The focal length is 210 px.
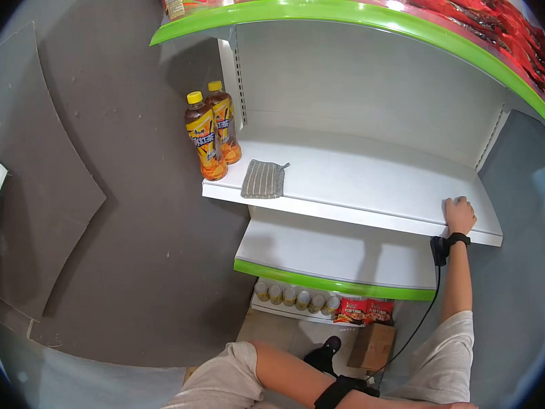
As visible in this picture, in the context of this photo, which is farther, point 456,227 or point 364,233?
point 364,233

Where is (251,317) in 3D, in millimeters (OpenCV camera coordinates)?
(-147, 787, 1297)

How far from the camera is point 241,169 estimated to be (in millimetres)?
518

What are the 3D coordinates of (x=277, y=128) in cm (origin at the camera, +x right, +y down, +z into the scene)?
(1.8, -25.0, 65.6)

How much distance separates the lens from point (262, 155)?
55.9 cm

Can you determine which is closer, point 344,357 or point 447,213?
point 447,213

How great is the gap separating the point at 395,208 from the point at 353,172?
0.137 metres

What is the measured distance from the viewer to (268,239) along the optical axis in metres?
0.886

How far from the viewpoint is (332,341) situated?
118.1 centimetres

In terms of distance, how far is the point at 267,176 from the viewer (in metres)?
0.482

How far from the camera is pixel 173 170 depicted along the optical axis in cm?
43.5

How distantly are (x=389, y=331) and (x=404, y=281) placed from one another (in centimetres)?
51.0

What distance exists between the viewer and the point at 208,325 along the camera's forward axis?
723 mm

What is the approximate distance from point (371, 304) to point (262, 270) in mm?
842

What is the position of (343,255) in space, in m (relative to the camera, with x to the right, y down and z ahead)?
(0.292, 0.209, 0.811)

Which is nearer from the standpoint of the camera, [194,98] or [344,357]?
[194,98]

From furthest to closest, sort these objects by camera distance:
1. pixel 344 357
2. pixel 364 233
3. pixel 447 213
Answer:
pixel 344 357 → pixel 364 233 → pixel 447 213

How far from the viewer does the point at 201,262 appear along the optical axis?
2.063ft

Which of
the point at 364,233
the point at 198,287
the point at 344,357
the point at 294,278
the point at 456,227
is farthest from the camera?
the point at 344,357

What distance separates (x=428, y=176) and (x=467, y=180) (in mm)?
181

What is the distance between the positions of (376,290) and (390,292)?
0.080 m

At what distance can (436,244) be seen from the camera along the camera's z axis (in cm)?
36.6

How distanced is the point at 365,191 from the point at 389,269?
1.675 feet
